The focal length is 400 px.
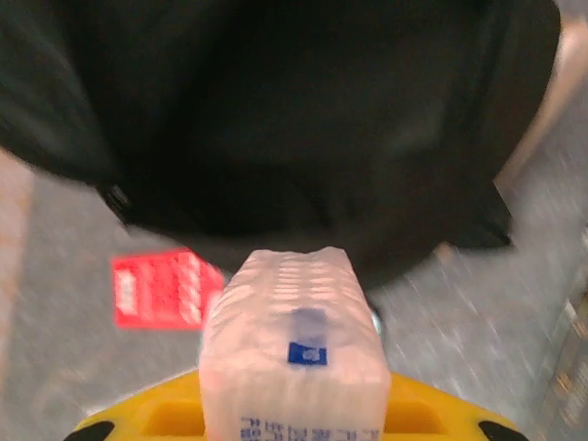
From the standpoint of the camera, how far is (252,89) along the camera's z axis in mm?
306

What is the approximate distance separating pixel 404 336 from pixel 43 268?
524mm

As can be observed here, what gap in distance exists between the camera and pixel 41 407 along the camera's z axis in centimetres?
51.8

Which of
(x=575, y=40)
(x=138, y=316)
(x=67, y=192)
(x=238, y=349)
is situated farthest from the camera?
(x=67, y=192)

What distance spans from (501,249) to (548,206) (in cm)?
4.2

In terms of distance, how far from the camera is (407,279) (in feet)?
1.019

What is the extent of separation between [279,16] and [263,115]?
2.77 inches

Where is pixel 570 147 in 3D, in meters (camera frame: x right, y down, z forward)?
(0.188, -0.050, 0.272)

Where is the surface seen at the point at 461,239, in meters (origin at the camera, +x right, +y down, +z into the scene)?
(0.122, 0.014, 0.291)

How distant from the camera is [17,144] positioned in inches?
7.07

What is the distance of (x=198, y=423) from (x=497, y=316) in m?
0.263

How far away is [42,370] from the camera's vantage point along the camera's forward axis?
53.2 centimetres

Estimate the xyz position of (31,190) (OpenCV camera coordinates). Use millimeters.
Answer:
(-420, -48, 636)

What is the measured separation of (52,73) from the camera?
0.177m

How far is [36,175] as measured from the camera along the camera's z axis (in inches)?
25.07

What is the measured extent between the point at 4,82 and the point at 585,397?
0.343 m

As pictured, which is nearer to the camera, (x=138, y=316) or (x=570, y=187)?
(x=570, y=187)

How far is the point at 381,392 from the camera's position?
44mm

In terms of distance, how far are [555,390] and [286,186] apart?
225 millimetres

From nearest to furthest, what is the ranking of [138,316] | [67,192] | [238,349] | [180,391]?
[238,349], [180,391], [138,316], [67,192]

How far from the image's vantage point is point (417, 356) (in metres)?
0.296

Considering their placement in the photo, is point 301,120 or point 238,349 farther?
point 301,120
